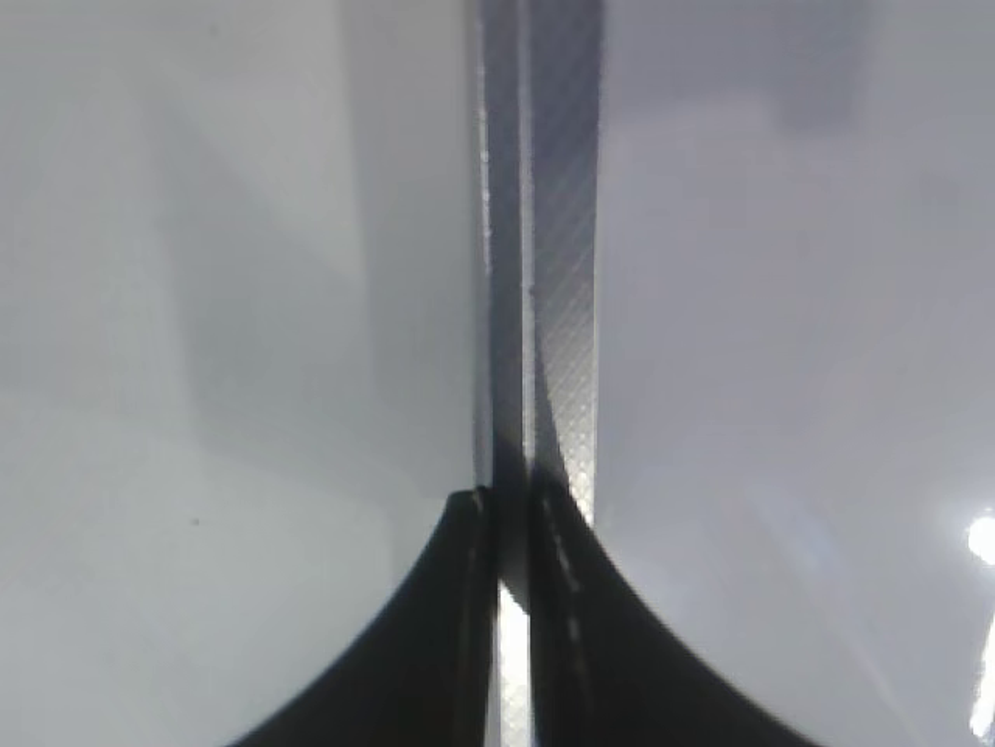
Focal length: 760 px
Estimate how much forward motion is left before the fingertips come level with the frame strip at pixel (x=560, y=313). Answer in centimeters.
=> 1.8
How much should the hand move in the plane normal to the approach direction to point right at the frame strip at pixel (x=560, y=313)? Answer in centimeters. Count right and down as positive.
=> 0.7, -3.4
